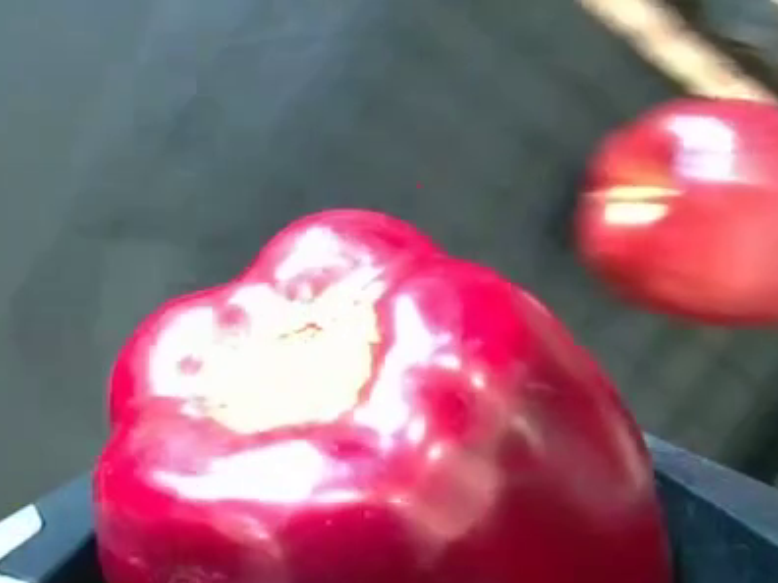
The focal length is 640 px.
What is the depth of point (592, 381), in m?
0.071
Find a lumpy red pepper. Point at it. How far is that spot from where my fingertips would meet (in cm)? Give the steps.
Where the fingertips would meet: pixel (415, 462), depth: about 10.9 cm
Lumpy red pepper: pixel (386, 472), depth: about 5.8 cm
Forward = object depth - fingertip depth = 5.8 - 10.9 = -5.1 cm
Right of the fingertips: about -0.8 cm
Down from the fingertips: about -0.8 cm
Total distance = sqrt(forward^2 + right^2 + down^2) = sqrt((-5.1)^2 + (-0.8)^2 + (-0.8)^2) = 5.2 cm
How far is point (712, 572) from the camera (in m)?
0.076
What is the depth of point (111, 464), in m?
0.069
